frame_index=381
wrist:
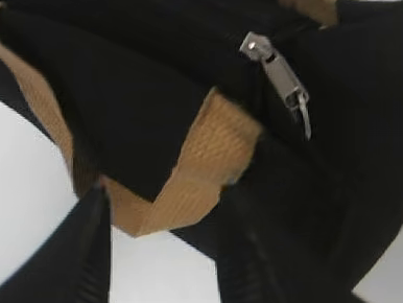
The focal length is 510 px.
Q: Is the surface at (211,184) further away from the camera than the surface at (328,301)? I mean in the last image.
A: Yes.
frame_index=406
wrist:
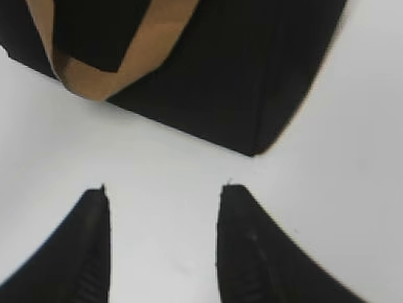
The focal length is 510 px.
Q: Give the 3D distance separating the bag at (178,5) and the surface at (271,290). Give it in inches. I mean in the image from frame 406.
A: ~9.4 inches.
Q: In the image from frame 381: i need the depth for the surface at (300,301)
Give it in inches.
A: ~3.0 inches.
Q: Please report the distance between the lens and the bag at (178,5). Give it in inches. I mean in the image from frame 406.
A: ~11.5 inches.
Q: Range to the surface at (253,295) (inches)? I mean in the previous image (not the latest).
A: ~3.4 inches.
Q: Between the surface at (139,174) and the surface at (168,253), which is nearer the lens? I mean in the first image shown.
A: The surface at (139,174).
